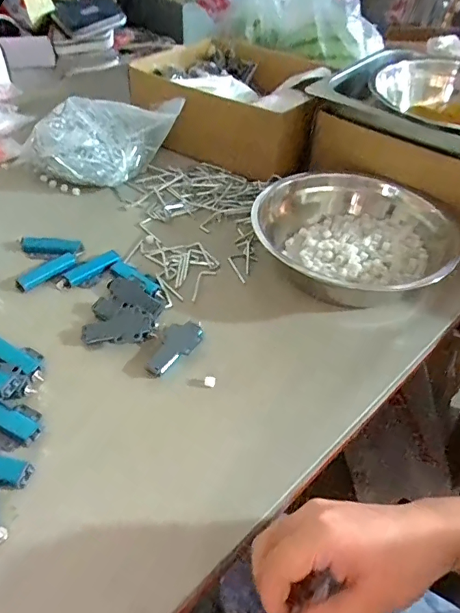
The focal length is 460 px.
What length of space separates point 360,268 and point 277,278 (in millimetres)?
104

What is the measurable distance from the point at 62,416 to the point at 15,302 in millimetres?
183

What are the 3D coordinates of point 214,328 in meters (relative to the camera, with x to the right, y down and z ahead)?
(-0.018, 0.024, 0.515)

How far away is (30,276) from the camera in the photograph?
0.575 meters

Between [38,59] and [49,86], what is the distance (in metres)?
0.152

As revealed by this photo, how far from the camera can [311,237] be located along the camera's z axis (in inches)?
24.93

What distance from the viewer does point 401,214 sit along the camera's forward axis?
648mm

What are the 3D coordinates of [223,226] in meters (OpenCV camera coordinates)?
(-0.010, -0.118, 0.683)

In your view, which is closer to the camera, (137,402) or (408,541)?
(408,541)

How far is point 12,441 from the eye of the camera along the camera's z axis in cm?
42.1

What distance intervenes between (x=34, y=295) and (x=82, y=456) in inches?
9.11

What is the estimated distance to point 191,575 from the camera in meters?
0.372

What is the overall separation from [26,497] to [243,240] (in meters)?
0.406

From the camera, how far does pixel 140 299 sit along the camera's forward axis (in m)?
0.541

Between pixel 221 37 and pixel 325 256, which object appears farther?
pixel 221 37

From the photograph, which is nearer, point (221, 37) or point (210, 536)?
point (210, 536)

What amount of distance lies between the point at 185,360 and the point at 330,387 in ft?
0.556

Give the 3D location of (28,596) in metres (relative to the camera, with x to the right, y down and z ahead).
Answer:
(-0.150, 0.216, 0.342)

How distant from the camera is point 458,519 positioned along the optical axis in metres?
0.308

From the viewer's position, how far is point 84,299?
1.855 feet

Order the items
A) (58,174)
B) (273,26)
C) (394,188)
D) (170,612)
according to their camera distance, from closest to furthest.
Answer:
1. (170,612)
2. (394,188)
3. (58,174)
4. (273,26)

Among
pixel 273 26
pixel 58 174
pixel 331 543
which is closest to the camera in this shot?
pixel 331 543

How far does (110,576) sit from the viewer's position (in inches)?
14.31
